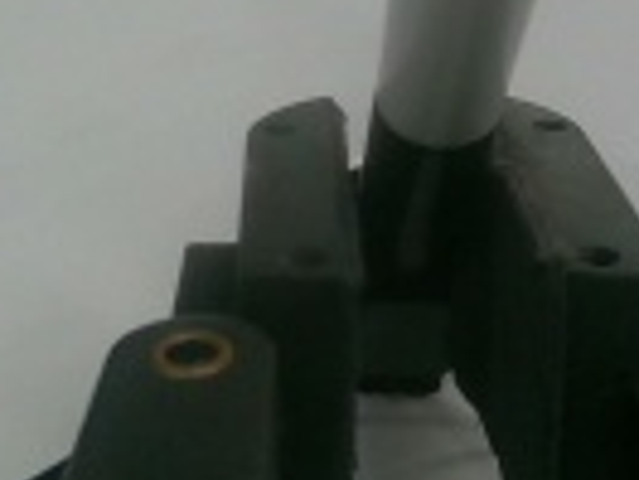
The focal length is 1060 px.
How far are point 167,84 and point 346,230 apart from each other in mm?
70

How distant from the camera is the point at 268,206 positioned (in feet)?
0.284

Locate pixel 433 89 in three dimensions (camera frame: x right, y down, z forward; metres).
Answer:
(0.009, -0.012, 0.085)

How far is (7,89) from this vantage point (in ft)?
0.512

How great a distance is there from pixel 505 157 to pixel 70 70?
8.3cm

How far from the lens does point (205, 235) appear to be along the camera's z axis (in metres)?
0.135

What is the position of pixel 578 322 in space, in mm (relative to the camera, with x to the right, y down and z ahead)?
(18, 6, 75)

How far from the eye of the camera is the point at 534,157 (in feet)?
0.298

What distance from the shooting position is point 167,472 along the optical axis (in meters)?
0.062

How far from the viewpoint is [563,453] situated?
3.05 inches

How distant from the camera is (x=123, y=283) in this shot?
0.137 m

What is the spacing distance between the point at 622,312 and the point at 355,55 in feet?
0.228

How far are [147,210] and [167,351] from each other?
0.068 metres

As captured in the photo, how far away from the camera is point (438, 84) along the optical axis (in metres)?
0.084

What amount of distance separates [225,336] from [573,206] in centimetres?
3.0

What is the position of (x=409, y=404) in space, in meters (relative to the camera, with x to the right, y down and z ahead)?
(0.009, 0.016, 0.103)

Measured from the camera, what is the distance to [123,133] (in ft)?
0.477
